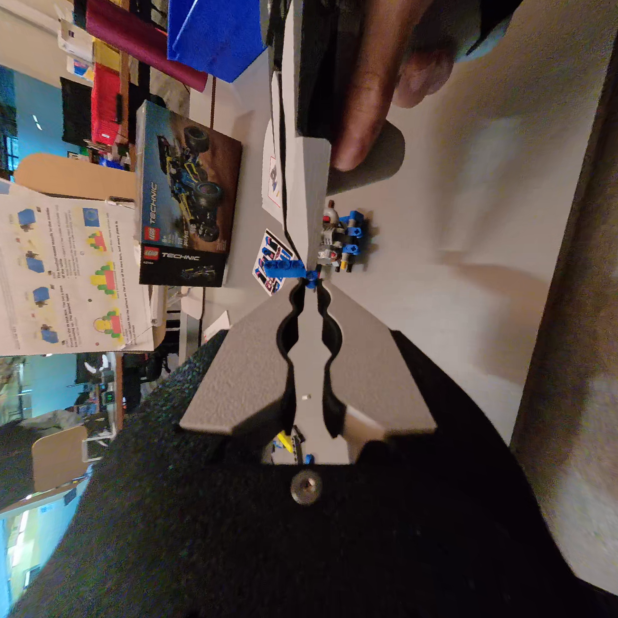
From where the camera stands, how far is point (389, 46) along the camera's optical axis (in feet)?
0.315

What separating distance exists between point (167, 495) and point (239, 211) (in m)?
0.465

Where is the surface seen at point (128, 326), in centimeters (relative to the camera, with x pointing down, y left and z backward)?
(3.5, 35.5, -51.1)

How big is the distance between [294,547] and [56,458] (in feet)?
7.462

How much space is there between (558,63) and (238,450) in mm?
254

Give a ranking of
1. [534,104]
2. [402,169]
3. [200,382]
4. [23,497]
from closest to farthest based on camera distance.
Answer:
[200,382]
[534,104]
[402,169]
[23,497]

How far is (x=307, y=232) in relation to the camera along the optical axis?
0.421ft

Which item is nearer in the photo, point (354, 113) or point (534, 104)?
point (354, 113)

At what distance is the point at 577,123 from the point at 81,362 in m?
3.051

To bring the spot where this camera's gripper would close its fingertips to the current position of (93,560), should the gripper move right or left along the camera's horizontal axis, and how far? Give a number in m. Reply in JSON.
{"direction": "left", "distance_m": 0.035}

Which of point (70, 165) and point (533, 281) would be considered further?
point (70, 165)

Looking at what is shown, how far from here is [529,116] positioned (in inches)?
6.31

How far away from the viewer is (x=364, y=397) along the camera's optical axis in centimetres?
7.2

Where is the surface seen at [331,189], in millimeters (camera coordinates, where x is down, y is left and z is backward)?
(-59, -11, -127)

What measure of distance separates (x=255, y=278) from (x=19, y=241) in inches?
16.52

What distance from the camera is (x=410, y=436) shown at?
0.063 m

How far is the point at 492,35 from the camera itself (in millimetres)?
118

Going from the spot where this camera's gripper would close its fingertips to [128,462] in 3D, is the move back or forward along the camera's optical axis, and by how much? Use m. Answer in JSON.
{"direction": "back", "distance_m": 0.096}

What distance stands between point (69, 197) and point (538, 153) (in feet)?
2.100

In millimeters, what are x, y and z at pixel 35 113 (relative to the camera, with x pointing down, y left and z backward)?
(-3411, 4772, -4530)

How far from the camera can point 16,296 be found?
1.523ft

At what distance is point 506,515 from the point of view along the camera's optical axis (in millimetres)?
50

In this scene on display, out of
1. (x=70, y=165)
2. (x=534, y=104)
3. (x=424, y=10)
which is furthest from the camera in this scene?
(x=70, y=165)

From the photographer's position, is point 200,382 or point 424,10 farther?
point 424,10

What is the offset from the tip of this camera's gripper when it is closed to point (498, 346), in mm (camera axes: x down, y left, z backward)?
(40, -127, -21)

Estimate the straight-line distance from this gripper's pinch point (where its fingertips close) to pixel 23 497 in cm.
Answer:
231.7

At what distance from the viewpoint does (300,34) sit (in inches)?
3.42
